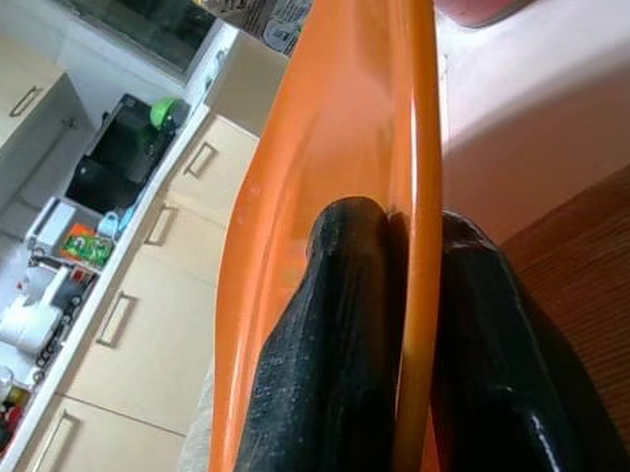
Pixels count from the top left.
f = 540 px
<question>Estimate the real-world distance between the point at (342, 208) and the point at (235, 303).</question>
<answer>approximately 17.2 centimeters</answer>
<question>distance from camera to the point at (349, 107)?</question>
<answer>approximately 16.6 centimeters</answer>
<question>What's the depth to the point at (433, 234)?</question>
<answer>approximately 6.6 centimeters</answer>
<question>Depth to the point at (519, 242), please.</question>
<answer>approximately 14.0 centimeters</answer>
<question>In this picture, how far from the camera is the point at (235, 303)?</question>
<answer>approximately 24.6 centimeters</answer>
